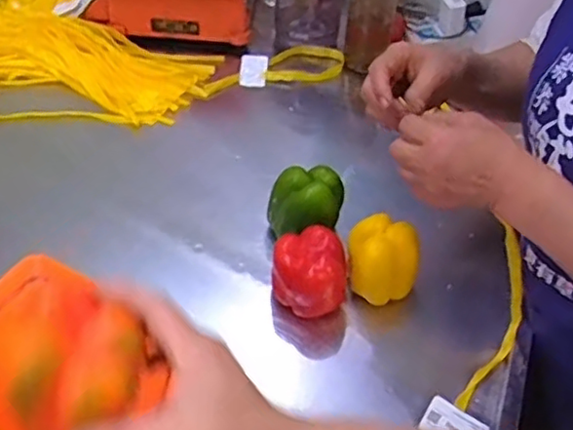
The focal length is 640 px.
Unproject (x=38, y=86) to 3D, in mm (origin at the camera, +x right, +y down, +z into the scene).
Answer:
(-393, -205, 1028)

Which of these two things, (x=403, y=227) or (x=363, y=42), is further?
(x=363, y=42)

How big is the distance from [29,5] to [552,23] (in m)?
0.90

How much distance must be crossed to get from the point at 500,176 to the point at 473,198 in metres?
0.03

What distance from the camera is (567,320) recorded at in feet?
2.22

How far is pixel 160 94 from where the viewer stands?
1.01 meters

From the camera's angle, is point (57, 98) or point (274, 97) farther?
point (274, 97)

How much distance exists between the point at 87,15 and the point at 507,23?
2.490 ft

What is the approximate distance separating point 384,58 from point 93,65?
1.911ft

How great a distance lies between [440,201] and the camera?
57.9 centimetres

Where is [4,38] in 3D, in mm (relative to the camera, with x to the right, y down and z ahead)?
(-469, -294, 1076)

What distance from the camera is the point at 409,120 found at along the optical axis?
594 millimetres

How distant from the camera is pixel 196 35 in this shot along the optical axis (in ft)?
3.71

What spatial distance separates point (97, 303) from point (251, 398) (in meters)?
0.11

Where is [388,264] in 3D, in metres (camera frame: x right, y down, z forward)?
(0.114, 0.056, 0.718)

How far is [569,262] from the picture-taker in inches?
21.13

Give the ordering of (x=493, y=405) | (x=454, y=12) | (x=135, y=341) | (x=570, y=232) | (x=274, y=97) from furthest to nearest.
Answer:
(x=274, y=97) > (x=454, y=12) > (x=493, y=405) > (x=570, y=232) > (x=135, y=341)

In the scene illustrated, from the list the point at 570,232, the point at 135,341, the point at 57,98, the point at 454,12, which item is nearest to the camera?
the point at 135,341

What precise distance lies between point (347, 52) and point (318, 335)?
57.9 centimetres

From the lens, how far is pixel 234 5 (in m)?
1.06

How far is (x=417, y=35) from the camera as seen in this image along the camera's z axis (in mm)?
1165

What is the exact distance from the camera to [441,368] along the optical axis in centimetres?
81.6

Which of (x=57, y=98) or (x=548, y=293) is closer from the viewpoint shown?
(x=548, y=293)
